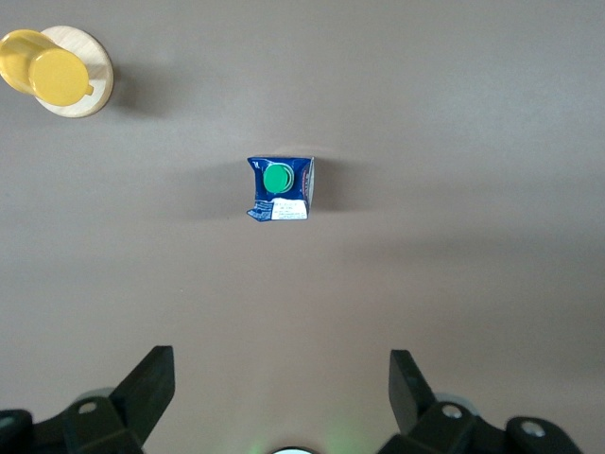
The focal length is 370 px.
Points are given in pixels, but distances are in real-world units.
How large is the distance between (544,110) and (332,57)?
0.340m

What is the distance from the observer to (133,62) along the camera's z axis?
56.4 centimetres

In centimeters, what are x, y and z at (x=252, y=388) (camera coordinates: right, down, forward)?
(-9.7, 29.1, 67.7)

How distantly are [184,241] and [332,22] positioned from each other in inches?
16.50

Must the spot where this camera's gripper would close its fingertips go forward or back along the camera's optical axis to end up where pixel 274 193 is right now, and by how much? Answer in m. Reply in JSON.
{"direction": "forward", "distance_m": 0.232}

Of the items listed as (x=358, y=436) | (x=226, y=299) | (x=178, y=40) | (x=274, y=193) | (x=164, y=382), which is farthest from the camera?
(x=358, y=436)

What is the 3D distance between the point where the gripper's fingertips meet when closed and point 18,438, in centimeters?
9.5

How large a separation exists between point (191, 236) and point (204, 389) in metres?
0.291

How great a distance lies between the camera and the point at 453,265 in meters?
0.621

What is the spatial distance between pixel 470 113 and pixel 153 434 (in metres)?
0.808

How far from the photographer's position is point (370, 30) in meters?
0.549

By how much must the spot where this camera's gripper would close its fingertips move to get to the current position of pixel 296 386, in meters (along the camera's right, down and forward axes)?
(-0.006, 0.224, 0.510)

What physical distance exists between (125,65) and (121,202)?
0.216 metres

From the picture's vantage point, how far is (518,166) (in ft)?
1.920

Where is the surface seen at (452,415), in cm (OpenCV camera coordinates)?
(4.1, 5.2, 10.2)

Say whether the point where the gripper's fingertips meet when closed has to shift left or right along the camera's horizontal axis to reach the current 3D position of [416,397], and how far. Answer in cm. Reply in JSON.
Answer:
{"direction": "right", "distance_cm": 4.6}

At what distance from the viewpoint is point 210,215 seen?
611 millimetres

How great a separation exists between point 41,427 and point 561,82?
0.712m

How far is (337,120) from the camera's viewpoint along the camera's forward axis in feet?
1.890

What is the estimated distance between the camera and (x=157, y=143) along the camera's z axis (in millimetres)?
588

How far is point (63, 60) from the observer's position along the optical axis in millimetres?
425

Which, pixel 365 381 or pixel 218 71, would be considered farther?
pixel 365 381

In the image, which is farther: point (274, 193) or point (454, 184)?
point (454, 184)

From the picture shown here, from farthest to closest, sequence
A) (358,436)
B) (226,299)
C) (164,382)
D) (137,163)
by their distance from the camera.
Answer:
(358,436)
(226,299)
(137,163)
(164,382)

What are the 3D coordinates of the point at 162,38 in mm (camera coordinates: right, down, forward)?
(-219, -295, 556)

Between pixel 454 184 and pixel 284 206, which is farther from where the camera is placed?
pixel 454 184

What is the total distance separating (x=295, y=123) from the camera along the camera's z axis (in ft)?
1.898
